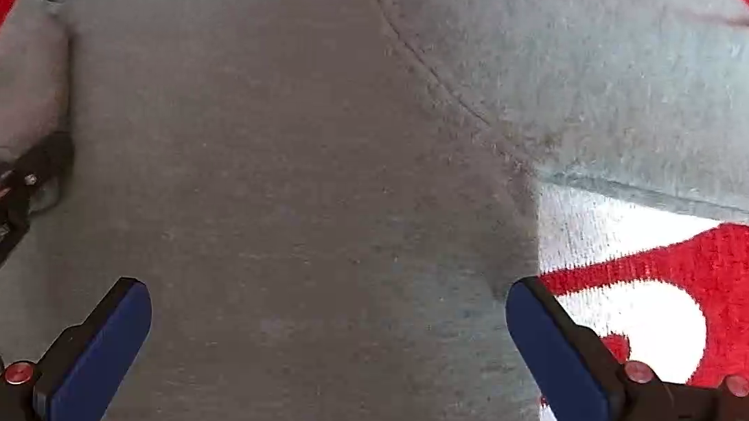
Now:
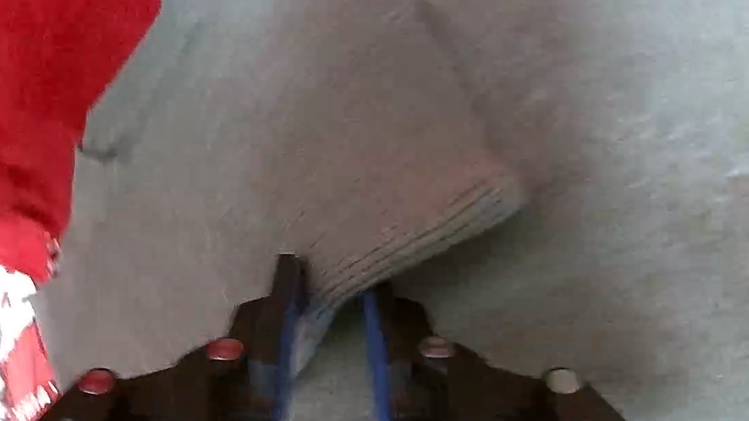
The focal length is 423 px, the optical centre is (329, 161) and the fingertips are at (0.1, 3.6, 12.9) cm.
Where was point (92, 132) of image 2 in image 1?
out of view
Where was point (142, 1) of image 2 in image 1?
out of view
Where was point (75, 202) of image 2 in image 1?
[1, 34]
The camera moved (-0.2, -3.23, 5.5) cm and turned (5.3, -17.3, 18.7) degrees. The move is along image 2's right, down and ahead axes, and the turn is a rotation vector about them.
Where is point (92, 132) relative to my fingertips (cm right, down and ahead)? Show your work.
Match in image 1: out of view, so can't triangulate
Estimated depth ≈ 25.4 cm
Right of the camera ≈ -16.1 cm
Down from the camera ≈ -2.0 cm
From the fingertips = (right, down, depth) - fingertips = (-16.1, -2.0, 25.4) - (0.1, 3.6, 12.9) = (-16.2, -5.6, 12.5) cm
If I closed now, would that point be between the fingertips? no
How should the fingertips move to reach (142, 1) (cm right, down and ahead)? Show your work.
Match in image 1: out of view, so can't triangulate
Estimated depth ≈ 20.3 cm
Right of the camera ≈ -10.2 cm
Down from the camera ≈ -8.8 cm
From the fingertips = (right, down, depth) - fingertips = (-10.2, -8.8, 20.3) - (0.1, 3.6, 12.9) = (-10.3, -12.4, 7.4) cm
If I closed now, would that point be between the fingertips? no
